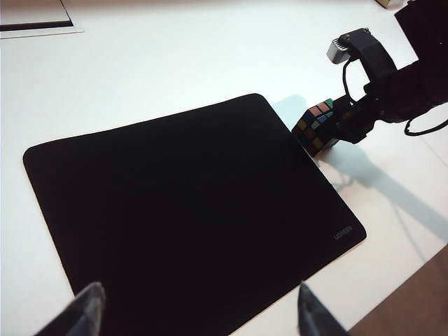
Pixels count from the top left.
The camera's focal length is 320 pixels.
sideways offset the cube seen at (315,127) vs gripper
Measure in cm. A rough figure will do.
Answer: 13 centimetres to the right
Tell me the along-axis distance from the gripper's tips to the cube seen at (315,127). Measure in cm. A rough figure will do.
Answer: approx. 38 centimetres
